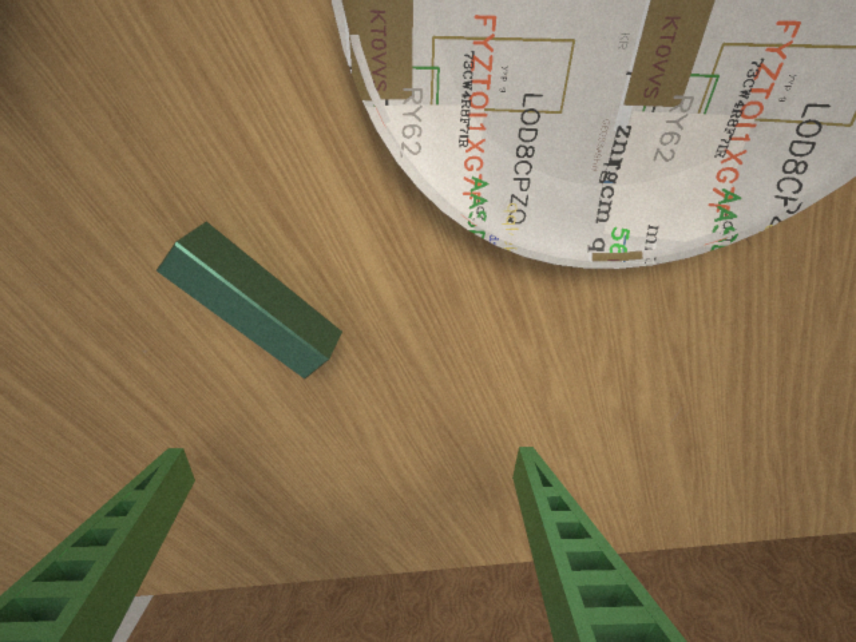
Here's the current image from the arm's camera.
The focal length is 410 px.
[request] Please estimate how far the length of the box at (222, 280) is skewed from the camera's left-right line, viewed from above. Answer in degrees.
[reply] 46
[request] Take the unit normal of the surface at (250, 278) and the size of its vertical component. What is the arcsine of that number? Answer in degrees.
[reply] 0
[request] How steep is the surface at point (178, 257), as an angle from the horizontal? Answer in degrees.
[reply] 1
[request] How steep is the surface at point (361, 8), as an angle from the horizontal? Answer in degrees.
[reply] 30
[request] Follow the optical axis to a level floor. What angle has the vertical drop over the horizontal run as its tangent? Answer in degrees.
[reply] 55
